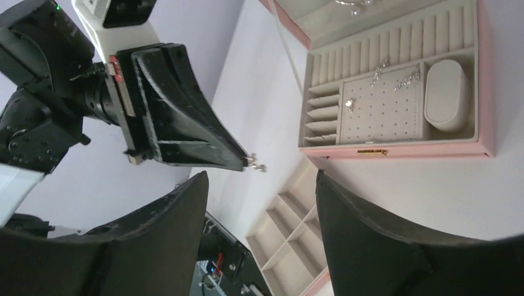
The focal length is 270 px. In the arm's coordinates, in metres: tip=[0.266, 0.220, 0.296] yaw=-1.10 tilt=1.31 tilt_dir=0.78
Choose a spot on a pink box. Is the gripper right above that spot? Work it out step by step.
Pink box: at (380, 18)
Where the gripper would land: (430, 203)
Gap right in the picture ≈ 0.000 m
Gap up in the picture ≈ 0.242 m
Picture right, in the arm's axes = (cos(yaw), sin(yaw)) = (cos(-1.10), sin(-1.10)) = (0.454, -0.891)
Picture up, in the arm's axes = (-sin(yaw), cos(yaw)) = (0.891, 0.454)
Move = gap right × picture right + gap up × picture up = 0.000 × (0.454, -0.891) + 0.242 × (0.891, 0.454) = (0.216, 0.110) m
New position = tip + move = (0.266, 0.220) + (0.216, 0.110) = (0.482, 0.330) m
Distance to move = √(0.216² + 0.110²) = 0.242 m
Lined up (within 0.02 m)? 0.242 ≥ 0.02, so no
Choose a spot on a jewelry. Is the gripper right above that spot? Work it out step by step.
Jewelry: at (411, 79)
Where the gripper would land: (430, 203)
Gap right in the picture ≈ 0.024 m, after correcting for the viewing angle (in raw pixels, the point is left of the landing spot)
Gap up in the picture ≈ 0.138 m
Picture right, in the arm's axes = (cos(yaw), sin(yaw)) = (cos(-1.10), sin(-1.10)) = (0.454, -0.891)
Picture up, in the arm's axes = (-sin(yaw), cos(yaw)) = (0.891, 0.454)
Move = gap right × picture right + gap up × picture up = 0.024 × (0.454, -0.891) + 0.138 × (0.891, 0.454) = (0.134, 0.041) m
New position = tip + move = (0.266, 0.220) + (0.134, 0.041) = (0.400, 0.261) m
Distance to move = √(0.134² + 0.041²) = 0.140 m
Lined up (within 0.02 m)? 0.140 ≥ 0.02, so no
